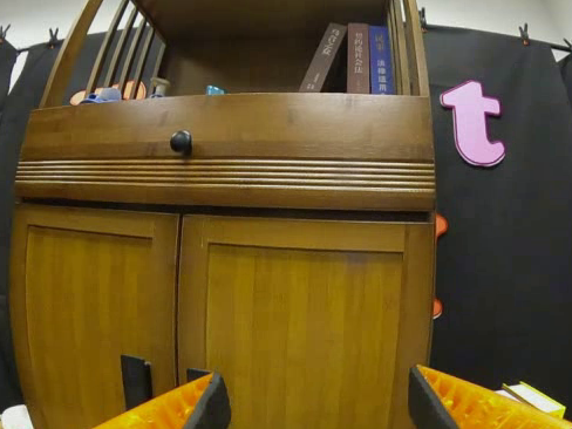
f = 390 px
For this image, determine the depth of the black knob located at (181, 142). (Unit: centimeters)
Its depth is about 41.1 centimeters.
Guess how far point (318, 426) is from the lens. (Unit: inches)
It's roughly 14.9 inches from the lens.
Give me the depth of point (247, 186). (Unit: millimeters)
The camera is 413 millimeters from point (247, 186).
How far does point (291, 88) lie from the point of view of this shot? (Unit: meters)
Looks like 0.836 meters.
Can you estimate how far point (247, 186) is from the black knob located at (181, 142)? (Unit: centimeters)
The distance is about 9.8 centimeters.
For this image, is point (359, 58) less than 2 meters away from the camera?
yep
